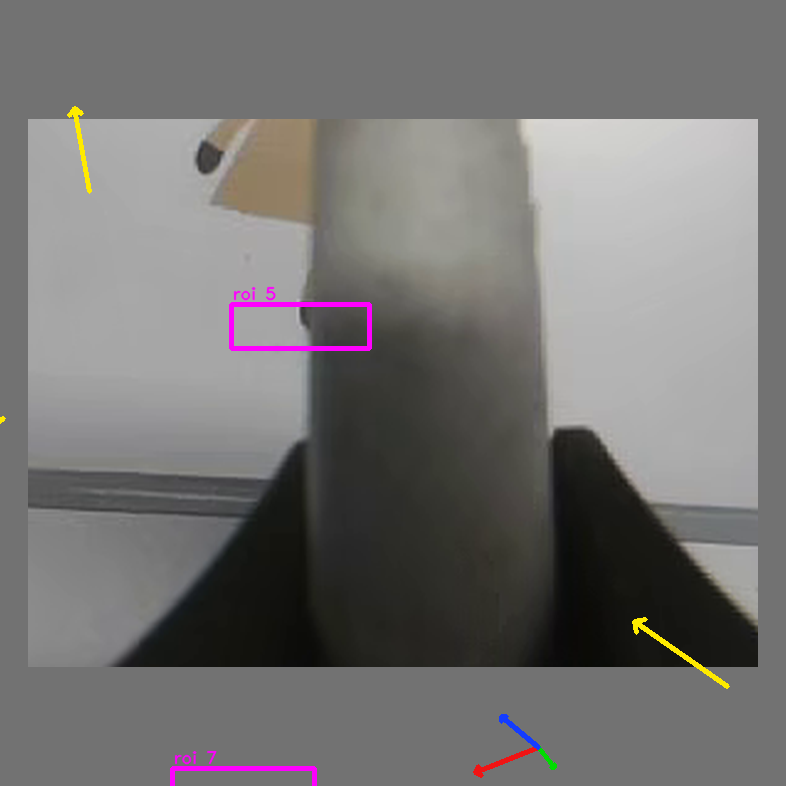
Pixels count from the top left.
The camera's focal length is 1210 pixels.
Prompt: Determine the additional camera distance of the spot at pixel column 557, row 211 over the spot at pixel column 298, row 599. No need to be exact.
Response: 0.15 metres

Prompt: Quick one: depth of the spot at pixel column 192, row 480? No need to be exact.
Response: 0.26 metres

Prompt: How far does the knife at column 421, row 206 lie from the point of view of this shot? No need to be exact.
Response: 0.09 metres

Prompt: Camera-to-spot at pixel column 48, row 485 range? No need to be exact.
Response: 0.26 metres

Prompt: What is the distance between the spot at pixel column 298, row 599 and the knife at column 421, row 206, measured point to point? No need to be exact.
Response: 0.03 metres

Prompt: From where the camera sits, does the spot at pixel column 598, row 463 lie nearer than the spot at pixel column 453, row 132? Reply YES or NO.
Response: NO

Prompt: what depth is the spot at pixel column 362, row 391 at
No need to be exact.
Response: 0.09 metres

